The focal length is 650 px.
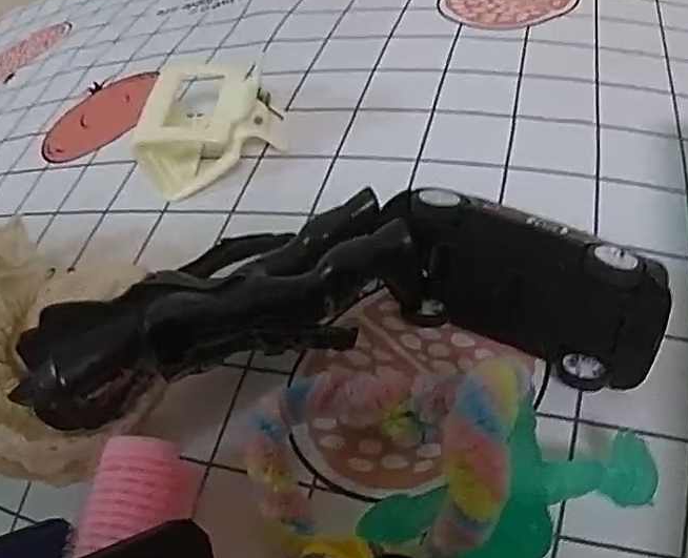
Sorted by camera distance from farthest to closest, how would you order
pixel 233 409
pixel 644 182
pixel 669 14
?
pixel 669 14 > pixel 644 182 > pixel 233 409

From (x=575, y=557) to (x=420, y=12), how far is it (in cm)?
24.5

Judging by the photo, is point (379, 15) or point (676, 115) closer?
point (676, 115)

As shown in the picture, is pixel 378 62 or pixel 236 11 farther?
pixel 236 11

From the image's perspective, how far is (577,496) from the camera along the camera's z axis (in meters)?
0.128

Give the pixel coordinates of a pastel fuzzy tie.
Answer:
[452,431]

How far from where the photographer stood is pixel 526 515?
11.0 centimetres

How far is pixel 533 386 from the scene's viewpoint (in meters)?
0.148

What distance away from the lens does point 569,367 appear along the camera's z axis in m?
0.142

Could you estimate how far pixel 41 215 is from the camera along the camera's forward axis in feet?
0.820

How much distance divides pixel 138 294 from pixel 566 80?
17.1cm

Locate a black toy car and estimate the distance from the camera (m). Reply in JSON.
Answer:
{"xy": [537, 284], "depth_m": 0.137}

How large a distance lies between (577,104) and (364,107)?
76 millimetres

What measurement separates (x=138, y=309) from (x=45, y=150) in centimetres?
18.2

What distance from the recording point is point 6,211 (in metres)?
0.263

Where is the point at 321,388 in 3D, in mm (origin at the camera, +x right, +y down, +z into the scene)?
(-6, 27, 159)

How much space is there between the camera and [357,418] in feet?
0.501

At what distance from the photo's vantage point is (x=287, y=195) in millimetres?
214

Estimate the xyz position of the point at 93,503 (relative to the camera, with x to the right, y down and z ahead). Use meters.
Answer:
(-0.056, 0.046, 0.128)
